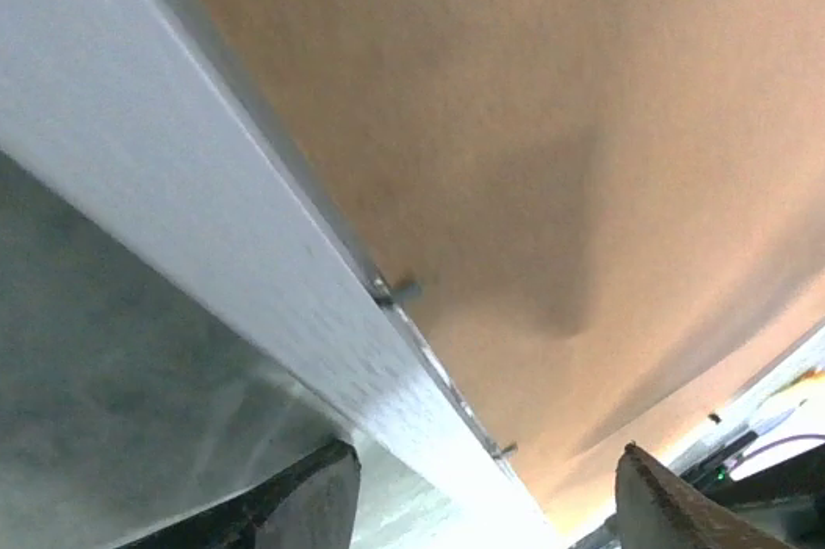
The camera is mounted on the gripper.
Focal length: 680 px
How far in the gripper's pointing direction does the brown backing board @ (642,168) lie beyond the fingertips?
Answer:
About 0.029 m
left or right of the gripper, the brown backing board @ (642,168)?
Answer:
Right
